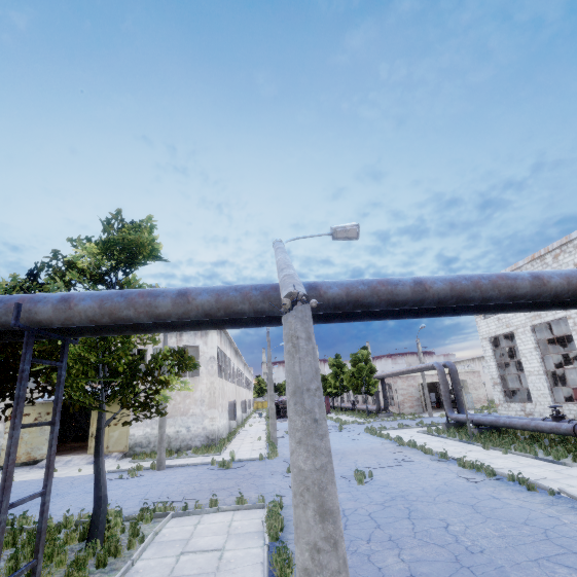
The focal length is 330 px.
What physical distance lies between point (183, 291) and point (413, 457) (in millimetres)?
16445

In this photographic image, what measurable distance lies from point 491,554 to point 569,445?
42.1 ft

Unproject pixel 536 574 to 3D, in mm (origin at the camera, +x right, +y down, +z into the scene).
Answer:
(4556, 5267, 5942)

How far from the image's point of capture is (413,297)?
18.9 feet

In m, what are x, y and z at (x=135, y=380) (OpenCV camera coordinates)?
(-4.28, 2.57, 9.11)

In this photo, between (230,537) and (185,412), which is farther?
(185,412)

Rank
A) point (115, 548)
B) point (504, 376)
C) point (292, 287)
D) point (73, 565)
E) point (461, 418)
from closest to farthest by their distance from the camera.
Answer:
point (292, 287) < point (73, 565) < point (115, 548) < point (461, 418) < point (504, 376)

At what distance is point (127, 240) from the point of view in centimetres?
977

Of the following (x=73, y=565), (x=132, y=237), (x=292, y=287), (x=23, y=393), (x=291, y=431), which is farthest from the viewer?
(x=132, y=237)

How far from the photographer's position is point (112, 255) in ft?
35.1

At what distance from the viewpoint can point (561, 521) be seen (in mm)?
8045

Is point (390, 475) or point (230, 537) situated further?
point (390, 475)

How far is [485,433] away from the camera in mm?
21190

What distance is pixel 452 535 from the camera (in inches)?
305

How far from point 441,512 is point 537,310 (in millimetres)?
6339

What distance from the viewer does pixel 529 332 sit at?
22.9 m

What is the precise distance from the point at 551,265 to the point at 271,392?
2074cm

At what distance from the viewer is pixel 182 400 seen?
25.2 meters

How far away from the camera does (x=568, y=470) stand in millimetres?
12311

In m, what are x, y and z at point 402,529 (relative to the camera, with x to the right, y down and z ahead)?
(2.92, 6.17, 8.27)

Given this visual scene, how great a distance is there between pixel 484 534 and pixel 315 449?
7.40 m

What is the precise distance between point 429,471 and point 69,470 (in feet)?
68.5

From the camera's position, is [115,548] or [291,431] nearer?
[291,431]
